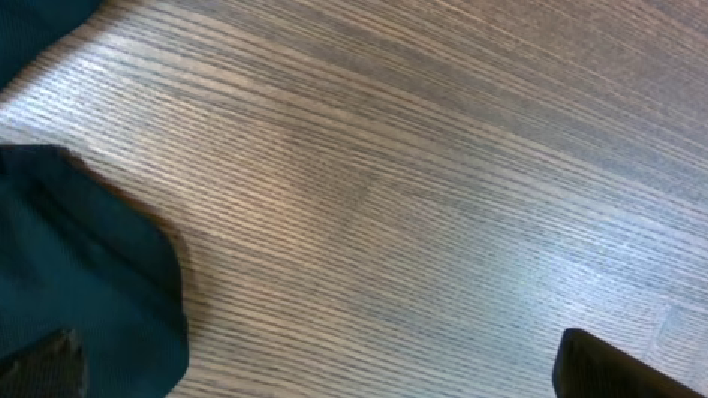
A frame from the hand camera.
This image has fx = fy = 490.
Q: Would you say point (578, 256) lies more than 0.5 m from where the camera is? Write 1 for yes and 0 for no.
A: 0
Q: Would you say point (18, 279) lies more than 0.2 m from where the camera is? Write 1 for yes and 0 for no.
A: 0
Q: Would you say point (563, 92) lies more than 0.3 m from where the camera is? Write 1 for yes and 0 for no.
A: 0
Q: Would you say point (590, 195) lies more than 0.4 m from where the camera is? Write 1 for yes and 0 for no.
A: 0
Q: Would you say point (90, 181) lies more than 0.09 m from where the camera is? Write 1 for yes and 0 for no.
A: 1
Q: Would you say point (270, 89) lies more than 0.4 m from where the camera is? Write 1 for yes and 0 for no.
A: 0
